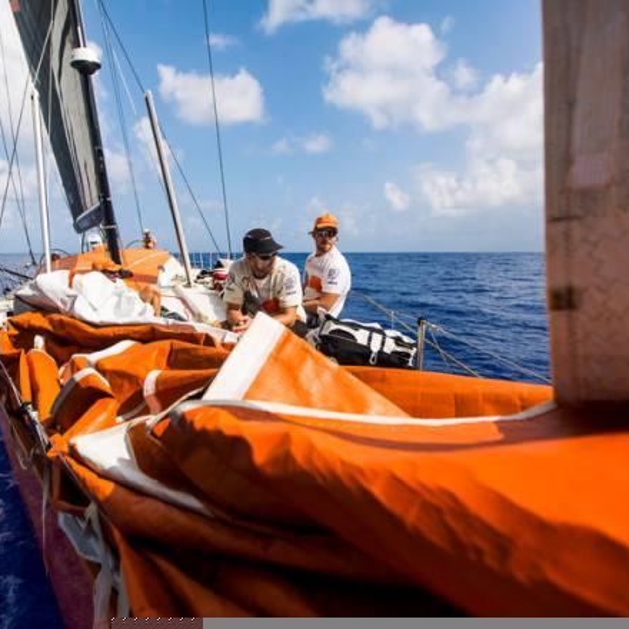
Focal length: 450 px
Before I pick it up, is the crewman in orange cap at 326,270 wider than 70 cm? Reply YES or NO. NO
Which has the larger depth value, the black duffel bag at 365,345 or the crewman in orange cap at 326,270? It's the crewman in orange cap.
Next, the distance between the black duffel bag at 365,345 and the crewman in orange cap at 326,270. Somewhere around 134.9 cm.
